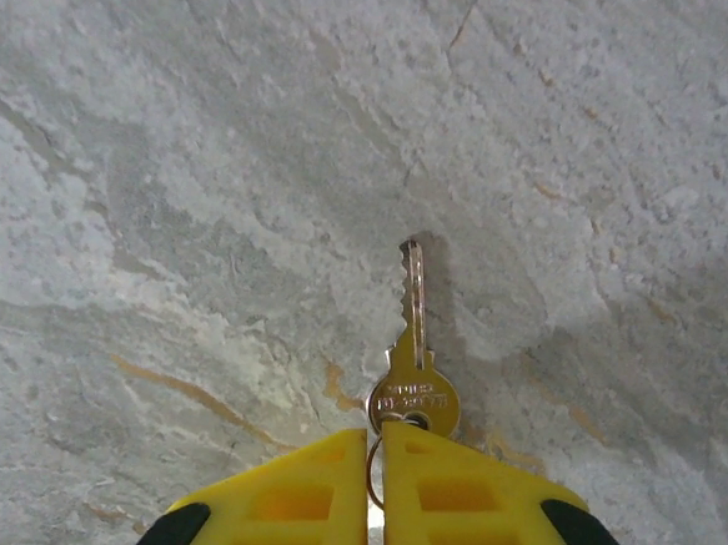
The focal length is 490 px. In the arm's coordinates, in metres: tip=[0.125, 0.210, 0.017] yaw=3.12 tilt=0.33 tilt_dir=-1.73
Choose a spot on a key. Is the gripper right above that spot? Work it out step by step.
Key: pixel (415, 342)
Spot straight below the gripper: (374, 437)
Gap right in the image ≈ 0.008 m
Gap up in the image ≈ 0.020 m
Image right, in the arm's axes = (cos(yaw), sin(yaw)) = (cos(3.12), sin(3.12)) = (-1.000, 0.022)
Image up, in the arm's axes = (-sin(yaw), cos(yaw)) = (-0.022, -1.000)
Move = gap right × image right + gap up × image up = 0.008 × (-1.000, 0.022) + 0.020 × (-0.022, -1.000) = (-0.008, -0.020) m
Goal = tip + move = (0.125, 0.210) + (-0.008, -0.020) = (0.117, 0.190) m
Distance to move = √((-0.008)² + (-0.020)²) = 0.022 m
Lined up (within 0.02 m)? 0.022 ≥ 0.02, so no
